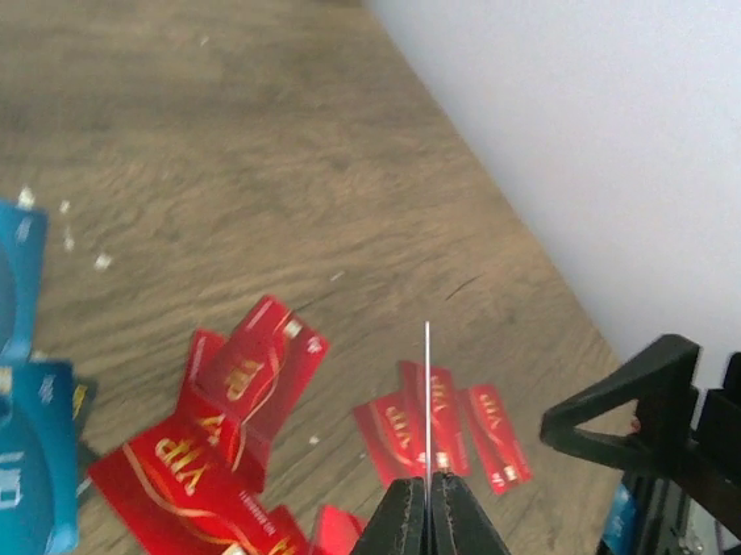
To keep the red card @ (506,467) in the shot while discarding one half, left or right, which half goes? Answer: Left.
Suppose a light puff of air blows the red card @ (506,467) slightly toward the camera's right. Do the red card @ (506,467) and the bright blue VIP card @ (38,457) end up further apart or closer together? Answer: Further apart.
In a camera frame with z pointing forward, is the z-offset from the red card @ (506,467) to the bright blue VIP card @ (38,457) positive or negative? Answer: Negative.
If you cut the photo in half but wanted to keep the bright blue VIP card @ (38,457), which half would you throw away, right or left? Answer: Right.
